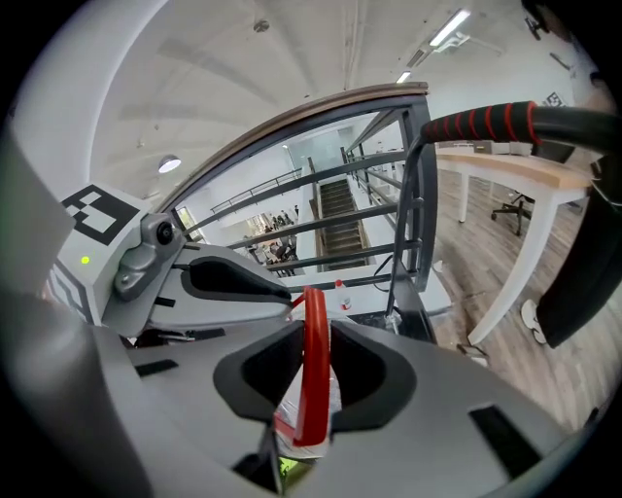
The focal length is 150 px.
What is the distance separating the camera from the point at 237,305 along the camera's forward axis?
0.096m

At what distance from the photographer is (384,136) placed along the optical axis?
425.6 centimetres

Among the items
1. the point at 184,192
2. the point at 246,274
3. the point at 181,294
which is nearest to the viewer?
the point at 181,294

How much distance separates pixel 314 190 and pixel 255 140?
209.33 inches

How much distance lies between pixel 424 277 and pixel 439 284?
0.612 ft

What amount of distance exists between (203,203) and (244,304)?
9.441 m

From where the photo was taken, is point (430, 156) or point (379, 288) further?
point (379, 288)

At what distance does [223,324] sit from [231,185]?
845.0 cm

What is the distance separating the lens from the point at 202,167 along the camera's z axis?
50.0 cm

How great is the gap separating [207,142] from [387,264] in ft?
22.556

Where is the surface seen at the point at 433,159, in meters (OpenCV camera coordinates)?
(0.410, -0.311, 0.367)

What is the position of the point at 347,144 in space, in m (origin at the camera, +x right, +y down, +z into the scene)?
(1.457, -4.485, 5.344)

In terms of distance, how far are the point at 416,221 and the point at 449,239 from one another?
84.0cm

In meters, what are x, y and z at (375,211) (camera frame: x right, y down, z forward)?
(0.237, -0.148, 0.522)

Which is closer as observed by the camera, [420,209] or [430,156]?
[430,156]

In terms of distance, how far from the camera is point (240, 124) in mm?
4140

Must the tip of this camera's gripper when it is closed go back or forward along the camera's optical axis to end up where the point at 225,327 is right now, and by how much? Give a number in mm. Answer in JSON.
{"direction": "back", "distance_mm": 20}

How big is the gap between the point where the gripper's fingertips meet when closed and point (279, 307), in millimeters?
21

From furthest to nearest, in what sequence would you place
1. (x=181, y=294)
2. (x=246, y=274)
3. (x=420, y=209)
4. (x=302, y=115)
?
(x=420, y=209) > (x=302, y=115) > (x=246, y=274) > (x=181, y=294)

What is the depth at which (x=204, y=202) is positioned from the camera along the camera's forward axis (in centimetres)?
694.2

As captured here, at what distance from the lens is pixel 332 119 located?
375 millimetres

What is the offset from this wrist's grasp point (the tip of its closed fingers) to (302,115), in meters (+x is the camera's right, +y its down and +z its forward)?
(-0.025, -0.478, 0.258)

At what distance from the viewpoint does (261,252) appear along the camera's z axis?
6408 millimetres

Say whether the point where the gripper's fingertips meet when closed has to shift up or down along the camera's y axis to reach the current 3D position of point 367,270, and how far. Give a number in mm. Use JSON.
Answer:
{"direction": "down", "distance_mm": 87}

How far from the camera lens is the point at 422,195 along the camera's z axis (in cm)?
46.0

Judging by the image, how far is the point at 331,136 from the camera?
5290mm

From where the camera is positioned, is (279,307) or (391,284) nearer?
(279,307)
